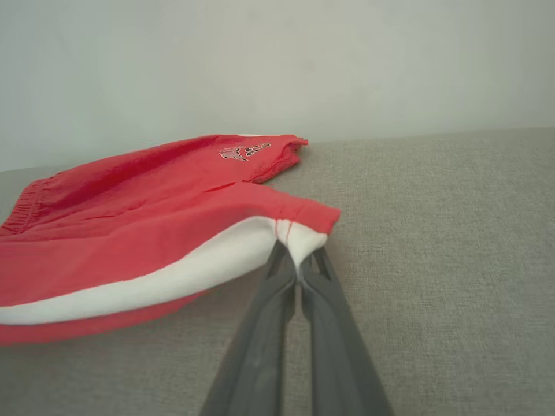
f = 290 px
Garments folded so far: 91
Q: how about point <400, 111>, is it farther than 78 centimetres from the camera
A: nope
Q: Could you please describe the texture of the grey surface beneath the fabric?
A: It has a fine, speckled, woven-looking texture.
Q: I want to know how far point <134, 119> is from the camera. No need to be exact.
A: ~56 centimetres
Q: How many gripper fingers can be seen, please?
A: Two fingers
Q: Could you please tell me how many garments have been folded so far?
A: So far, 91 garments have been folded.
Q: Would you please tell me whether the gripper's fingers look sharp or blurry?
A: The gripper's fingers look blurry and out of focus.
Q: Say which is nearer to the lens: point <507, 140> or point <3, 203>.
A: point <507, 140>
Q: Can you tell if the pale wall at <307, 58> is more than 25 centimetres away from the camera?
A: yep
